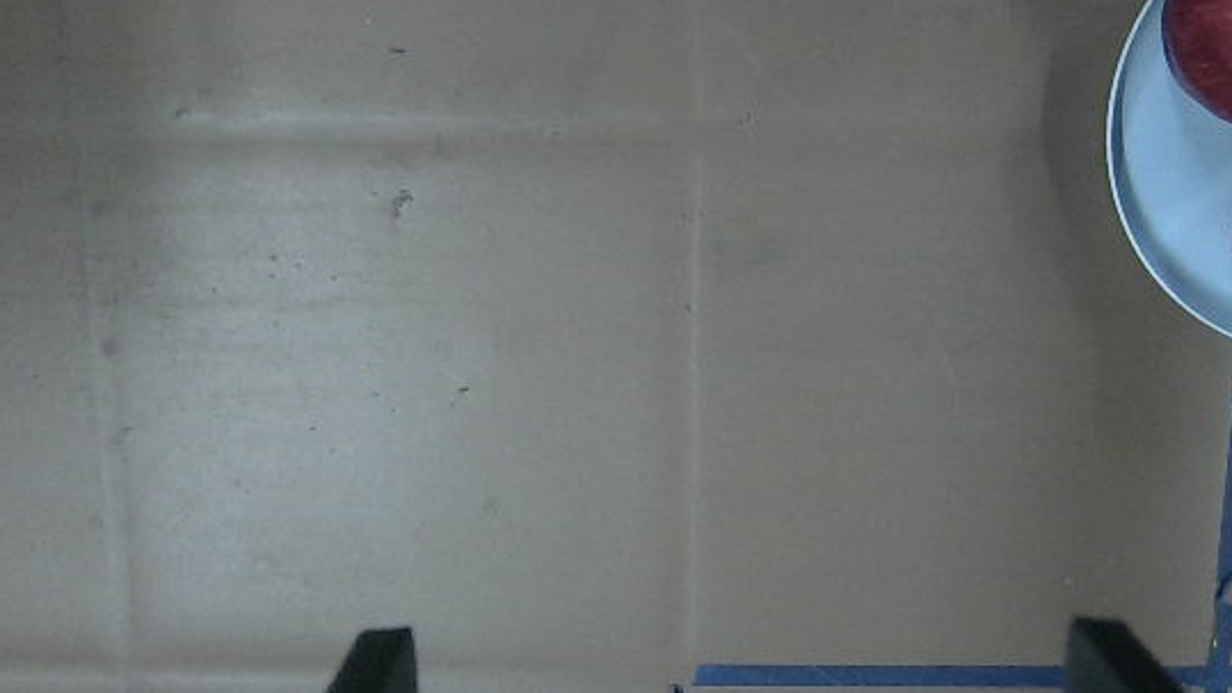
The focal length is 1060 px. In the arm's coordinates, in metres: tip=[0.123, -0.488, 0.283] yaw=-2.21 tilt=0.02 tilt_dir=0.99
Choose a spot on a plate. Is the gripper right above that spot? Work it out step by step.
Plate: at (1182, 163)
Where the gripper would land: (701, 342)
Gap right in the image ≈ 0.191 m
Gap up in the image ≈ 0.072 m
Image right, in the arm's axes = (cos(yaw), sin(yaw)) = (cos(-2.21), sin(-2.21)) = (-0.597, -0.803)
Image up, in the arm's axes = (-sin(yaw), cos(yaw)) = (0.803, -0.597)
Move = gap right × image right + gap up × image up = 0.191 × (-0.597, -0.803) + 0.072 × (0.803, -0.597) = (-0.056, -0.196) m
New position = tip + move = (0.123, -0.488) + (-0.056, -0.196) = (0.067, -0.684) m
Length of the move = √((-0.056)² + (-0.196)²) = 0.204 m
Lined up (within 0.02 m)? 0.204 ≥ 0.02, so no
